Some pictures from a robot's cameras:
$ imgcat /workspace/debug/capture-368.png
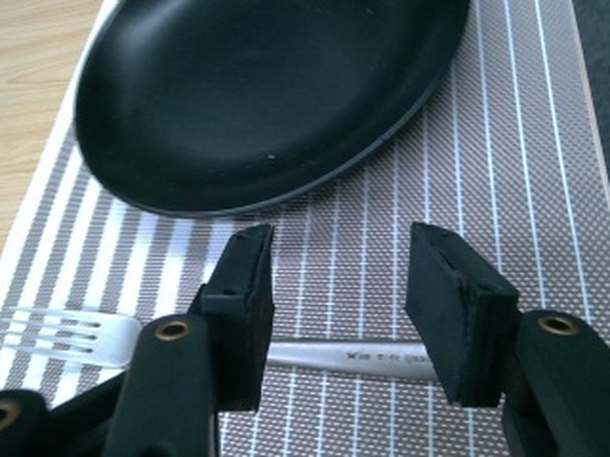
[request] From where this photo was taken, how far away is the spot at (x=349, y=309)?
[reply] 165 mm.
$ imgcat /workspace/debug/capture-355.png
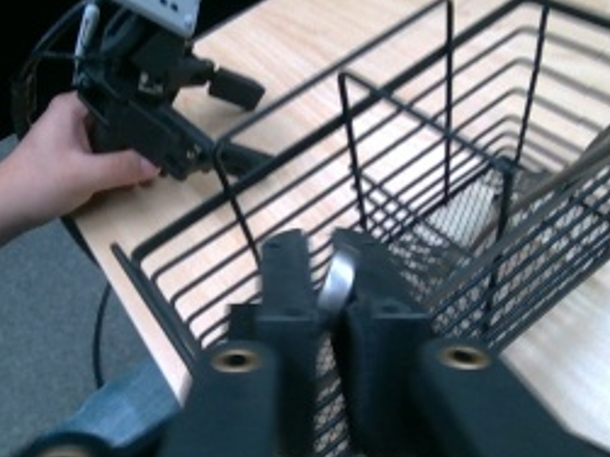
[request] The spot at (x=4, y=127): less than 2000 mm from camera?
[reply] Yes.
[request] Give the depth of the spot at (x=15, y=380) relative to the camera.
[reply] 1051 mm.
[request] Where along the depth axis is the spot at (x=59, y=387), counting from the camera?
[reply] 1023 mm.
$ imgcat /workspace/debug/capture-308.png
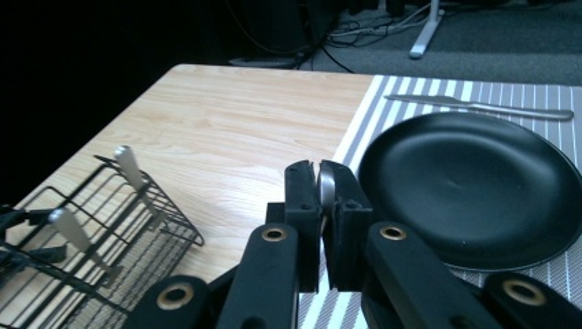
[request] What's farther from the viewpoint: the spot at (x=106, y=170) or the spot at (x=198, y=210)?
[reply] The spot at (x=106, y=170).
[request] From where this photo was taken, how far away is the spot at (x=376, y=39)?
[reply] 1793 mm.
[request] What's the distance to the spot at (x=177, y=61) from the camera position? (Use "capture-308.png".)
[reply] 1634 mm.
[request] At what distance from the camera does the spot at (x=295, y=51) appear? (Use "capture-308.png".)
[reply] 1734 mm.
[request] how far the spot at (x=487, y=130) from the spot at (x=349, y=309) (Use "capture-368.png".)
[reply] 96 mm.
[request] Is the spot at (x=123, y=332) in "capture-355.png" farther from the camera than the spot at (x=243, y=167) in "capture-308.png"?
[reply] Yes.
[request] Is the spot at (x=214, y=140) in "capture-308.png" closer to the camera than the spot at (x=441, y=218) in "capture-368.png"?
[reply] No.
